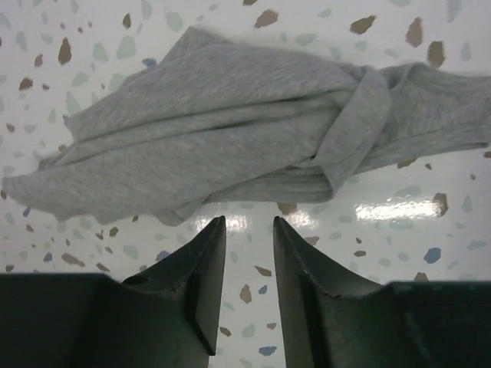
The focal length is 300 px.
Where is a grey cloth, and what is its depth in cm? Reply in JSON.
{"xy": [227, 122], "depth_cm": 21.7}
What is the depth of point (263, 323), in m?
0.307
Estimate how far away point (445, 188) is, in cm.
24.7
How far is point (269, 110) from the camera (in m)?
0.214
